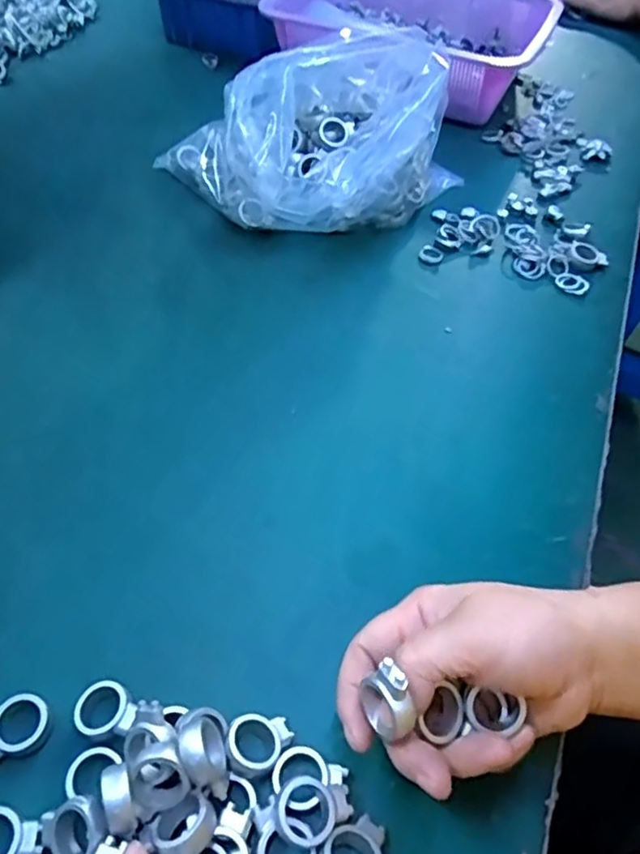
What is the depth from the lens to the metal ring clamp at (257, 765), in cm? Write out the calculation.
Opposite edges: (225, 740), (292, 740)
Real size across the line of sight: about 3.1 cm
Apparent size = 292 - 225 = 67 px
Focal length: about 620 px
Distance = focal length * real size / apparent size = 620 * 3.1 / 67 = 28.7 cm
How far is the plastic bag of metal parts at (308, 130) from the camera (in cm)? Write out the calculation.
Opposite edges: (154, 162), (441, 128)
Real size across the line of sight: about 26.2 cm
Apparent size = sqrt((441 - 154)^2 + (162 - 128)^2) = 289 px
Distance = focal length * real size / apparent size = 620 * 26.2 / 289 = 56.2 cm
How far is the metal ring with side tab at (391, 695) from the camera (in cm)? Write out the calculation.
Opposite edges: (380, 662), (400, 740)
Real size across the line of sight: about 3.3 cm
Apparent size = sqrt((400 - 380)^2 + (740 - 662)^2) = 81 px
Distance = focal length * real size / apparent size = 620 * 3.3 / 81 = 25.3 cm
